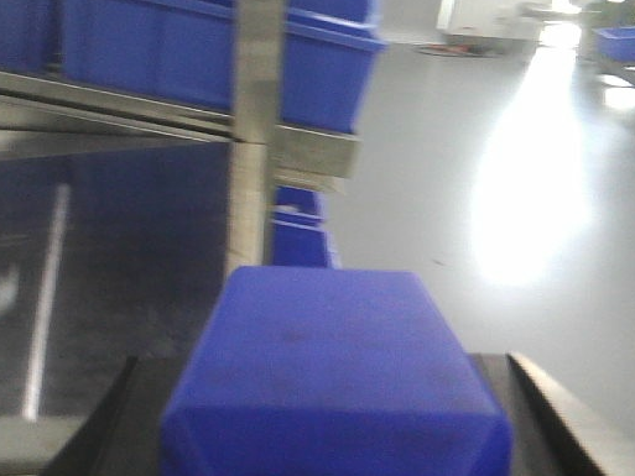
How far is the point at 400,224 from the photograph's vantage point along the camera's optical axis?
7.467 feet

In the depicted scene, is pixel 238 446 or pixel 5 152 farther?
pixel 5 152

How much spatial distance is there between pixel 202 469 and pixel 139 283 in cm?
50.6

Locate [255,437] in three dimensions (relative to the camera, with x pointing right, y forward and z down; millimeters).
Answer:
(-7, 72, 23)

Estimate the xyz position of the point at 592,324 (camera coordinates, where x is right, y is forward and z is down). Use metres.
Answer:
(0.814, 1.827, 0.257)

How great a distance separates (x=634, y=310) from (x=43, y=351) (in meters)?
1.864

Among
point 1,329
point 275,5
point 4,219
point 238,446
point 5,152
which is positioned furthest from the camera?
point 5,152

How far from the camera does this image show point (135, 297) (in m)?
0.533

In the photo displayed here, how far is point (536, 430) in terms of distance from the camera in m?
0.093

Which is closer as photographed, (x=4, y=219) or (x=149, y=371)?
(x=149, y=371)

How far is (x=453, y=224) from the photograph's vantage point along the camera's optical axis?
7.587 feet

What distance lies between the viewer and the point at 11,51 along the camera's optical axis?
0.912m

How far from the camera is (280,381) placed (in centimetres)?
8.0

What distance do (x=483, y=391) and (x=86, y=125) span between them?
2.842 ft

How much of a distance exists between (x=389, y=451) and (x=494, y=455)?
1.2cm

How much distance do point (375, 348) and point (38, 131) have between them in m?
0.875

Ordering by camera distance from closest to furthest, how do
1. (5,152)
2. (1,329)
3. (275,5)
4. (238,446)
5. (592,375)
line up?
(238,446) < (1,329) < (275,5) < (5,152) < (592,375)

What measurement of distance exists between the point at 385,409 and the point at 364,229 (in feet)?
7.100

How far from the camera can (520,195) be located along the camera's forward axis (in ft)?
8.521

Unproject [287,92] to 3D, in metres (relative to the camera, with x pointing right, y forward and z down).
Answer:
(-0.043, 0.877, -0.210)

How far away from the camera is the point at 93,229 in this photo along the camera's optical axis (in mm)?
629

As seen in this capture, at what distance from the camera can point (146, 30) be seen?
0.850m

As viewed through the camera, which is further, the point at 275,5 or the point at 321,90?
the point at 321,90
